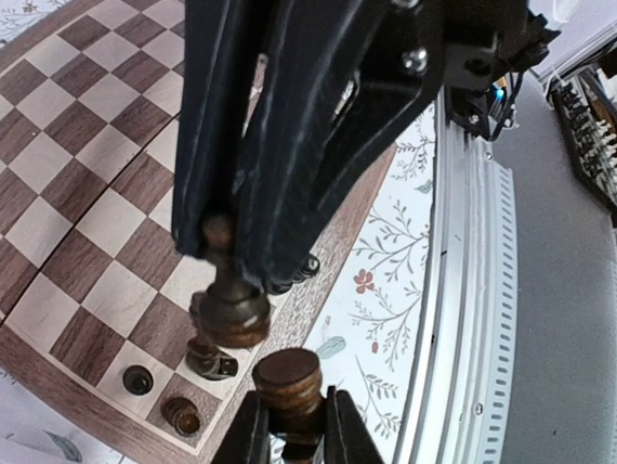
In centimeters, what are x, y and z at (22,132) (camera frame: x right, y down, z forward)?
(-17.0, -5.8, 16.8)

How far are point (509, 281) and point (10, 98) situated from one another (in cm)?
45.3

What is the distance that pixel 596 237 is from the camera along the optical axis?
1.628 ft

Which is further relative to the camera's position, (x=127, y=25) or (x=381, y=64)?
(x=127, y=25)

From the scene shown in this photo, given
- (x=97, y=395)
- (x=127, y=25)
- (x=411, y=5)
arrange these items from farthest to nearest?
1. (x=127, y=25)
2. (x=97, y=395)
3. (x=411, y=5)

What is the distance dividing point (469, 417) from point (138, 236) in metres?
0.29

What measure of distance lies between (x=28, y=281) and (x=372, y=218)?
242 mm

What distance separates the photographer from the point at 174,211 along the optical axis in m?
0.07

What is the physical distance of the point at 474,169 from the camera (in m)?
0.38

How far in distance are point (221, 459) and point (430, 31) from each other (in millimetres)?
105

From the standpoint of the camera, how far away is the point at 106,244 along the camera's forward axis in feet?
0.57

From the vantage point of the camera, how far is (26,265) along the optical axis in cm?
15.2

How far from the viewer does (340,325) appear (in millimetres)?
249

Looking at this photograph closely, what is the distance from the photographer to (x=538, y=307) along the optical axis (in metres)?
0.35

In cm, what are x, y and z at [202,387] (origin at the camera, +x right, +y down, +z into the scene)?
(-5.4, 8.1, 17.6)

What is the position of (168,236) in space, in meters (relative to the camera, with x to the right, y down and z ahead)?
(-0.077, 0.003, 0.192)

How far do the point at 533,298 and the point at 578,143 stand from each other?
0.39 m

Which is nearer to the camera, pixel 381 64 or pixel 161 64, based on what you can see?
pixel 381 64

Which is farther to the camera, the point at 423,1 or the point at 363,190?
the point at 363,190

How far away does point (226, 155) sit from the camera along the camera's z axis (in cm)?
6.5

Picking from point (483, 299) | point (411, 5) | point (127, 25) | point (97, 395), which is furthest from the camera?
point (483, 299)

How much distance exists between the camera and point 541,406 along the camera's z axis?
314 mm
